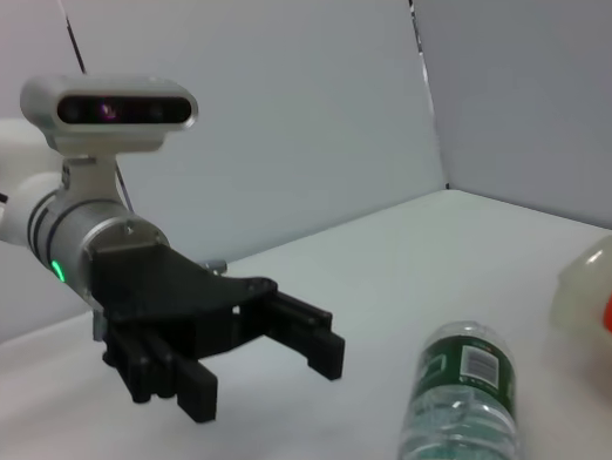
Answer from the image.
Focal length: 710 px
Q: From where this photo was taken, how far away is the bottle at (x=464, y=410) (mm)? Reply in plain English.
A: Estimated at 363 mm.
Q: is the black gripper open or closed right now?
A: the gripper is open, with a gap between its fingers.
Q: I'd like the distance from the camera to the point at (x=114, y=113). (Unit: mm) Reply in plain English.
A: Depth: 390 mm.
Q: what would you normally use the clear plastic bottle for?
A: holding a drink, like water
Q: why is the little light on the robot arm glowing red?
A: it's glowing green, not red
